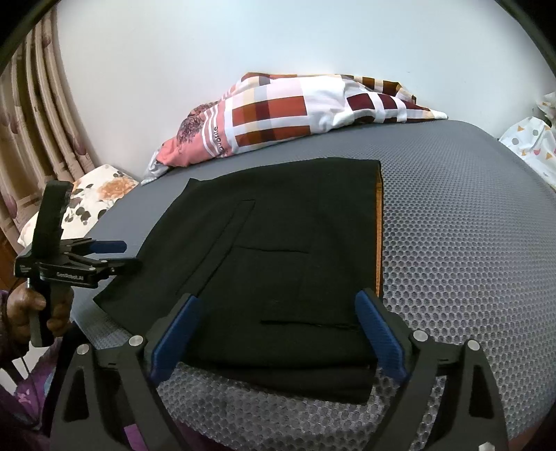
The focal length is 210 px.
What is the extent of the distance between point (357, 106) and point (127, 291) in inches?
20.45

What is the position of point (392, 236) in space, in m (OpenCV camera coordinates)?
(0.096, 0.000, 0.164)

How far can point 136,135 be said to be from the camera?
2.321 ft

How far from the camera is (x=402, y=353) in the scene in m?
0.059

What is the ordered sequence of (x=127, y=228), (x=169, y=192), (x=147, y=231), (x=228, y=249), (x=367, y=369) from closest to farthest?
1. (x=367, y=369)
2. (x=228, y=249)
3. (x=147, y=231)
4. (x=127, y=228)
5. (x=169, y=192)

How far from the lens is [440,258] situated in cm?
13.1

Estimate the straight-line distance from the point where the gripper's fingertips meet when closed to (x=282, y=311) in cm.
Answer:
1.1

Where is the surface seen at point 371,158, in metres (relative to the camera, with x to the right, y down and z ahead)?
(0.138, -0.116, 0.283)

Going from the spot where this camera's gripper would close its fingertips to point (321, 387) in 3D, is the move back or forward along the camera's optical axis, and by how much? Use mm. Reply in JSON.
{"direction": "back", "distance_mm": 40}

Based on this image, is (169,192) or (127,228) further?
(169,192)

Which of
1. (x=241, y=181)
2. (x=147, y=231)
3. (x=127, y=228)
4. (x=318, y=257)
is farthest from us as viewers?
(x=127, y=228)

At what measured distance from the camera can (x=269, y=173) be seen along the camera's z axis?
0.211 m

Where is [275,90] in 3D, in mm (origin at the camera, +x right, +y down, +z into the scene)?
(-7, -336, 407)

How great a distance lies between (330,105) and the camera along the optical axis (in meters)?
0.394

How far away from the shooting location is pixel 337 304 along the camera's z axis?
0.379ft

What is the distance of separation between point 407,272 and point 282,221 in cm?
10.6

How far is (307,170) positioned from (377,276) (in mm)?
118

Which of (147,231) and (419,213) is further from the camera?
(147,231)

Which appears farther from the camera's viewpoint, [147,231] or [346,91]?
[346,91]

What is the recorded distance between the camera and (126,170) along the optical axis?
2.821ft

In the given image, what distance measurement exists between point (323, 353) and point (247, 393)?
0.055 m

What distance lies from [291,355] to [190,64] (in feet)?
2.606

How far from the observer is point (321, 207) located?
167 mm

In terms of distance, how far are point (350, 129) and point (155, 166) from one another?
0.630 meters

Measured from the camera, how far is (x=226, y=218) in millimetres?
198

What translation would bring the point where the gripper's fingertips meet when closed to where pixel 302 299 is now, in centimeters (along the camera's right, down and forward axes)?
(1.3, 0.1, -0.5)

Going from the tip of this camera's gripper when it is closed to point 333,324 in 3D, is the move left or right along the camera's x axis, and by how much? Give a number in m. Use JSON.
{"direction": "right", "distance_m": 0.028}
